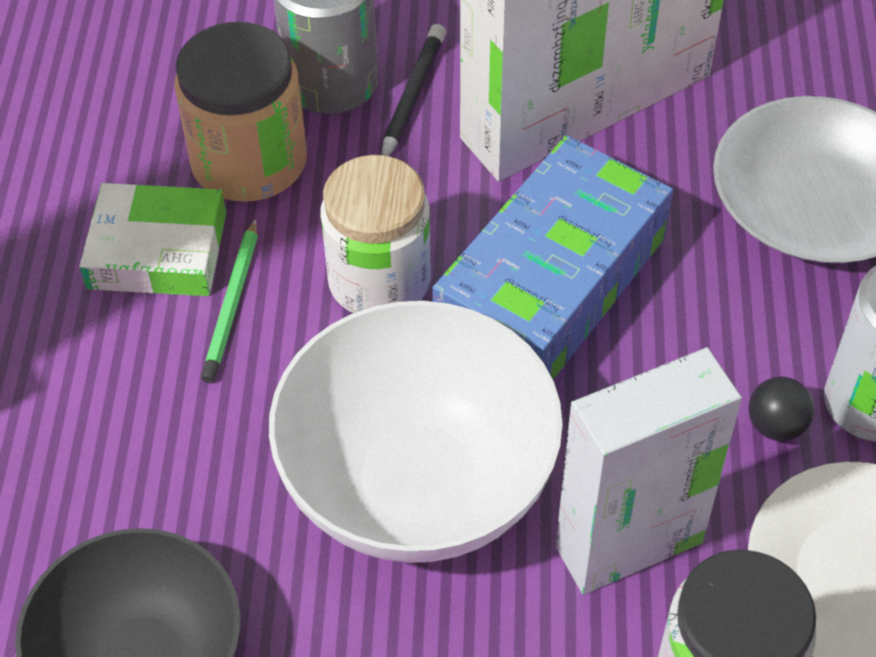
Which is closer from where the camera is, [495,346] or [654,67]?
[495,346]

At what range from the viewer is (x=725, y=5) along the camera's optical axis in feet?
4.282

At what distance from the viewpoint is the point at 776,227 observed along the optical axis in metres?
1.167

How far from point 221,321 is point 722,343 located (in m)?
0.349

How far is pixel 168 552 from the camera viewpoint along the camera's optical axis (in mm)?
990

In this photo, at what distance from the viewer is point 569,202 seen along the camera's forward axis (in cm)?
111.3

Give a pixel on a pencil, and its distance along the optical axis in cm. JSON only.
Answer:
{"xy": [229, 305], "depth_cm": 112.4}

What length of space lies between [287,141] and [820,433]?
16.81 inches

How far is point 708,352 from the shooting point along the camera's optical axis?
2.949 ft

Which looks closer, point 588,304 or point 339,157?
point 588,304

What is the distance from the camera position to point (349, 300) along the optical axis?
3.655ft

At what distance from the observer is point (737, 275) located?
3.764 ft

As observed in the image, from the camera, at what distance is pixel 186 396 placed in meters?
1.092

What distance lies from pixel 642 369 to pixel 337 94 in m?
0.321

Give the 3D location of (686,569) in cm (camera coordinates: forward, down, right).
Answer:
(101.4, 15.3, 15.7)

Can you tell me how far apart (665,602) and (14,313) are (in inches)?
19.56

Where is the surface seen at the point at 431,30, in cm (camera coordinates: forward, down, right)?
(127.6, -23.8, -0.5)

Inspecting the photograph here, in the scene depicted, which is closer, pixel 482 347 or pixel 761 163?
pixel 482 347
